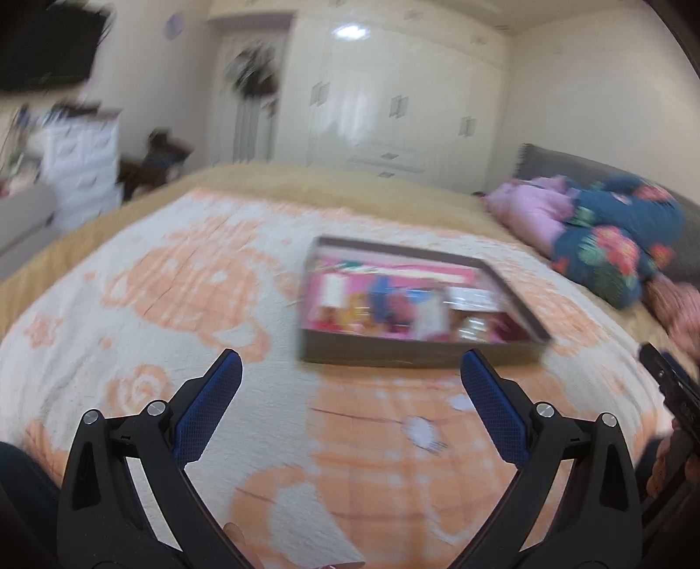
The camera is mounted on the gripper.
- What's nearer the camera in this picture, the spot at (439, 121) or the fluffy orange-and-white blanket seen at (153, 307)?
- The nearer one is the fluffy orange-and-white blanket seen at (153, 307).
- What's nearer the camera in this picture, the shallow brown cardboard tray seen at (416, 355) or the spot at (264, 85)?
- The nearer one is the shallow brown cardboard tray seen at (416, 355).
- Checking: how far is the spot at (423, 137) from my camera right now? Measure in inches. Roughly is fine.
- About 97 inches from the camera.
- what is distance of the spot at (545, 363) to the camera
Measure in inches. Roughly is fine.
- It's about 10 inches away.
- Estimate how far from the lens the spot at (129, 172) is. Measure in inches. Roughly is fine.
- Somewhere near 43 inches.
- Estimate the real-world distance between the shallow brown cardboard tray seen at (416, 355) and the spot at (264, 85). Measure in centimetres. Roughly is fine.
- Looks like 328 centimetres.
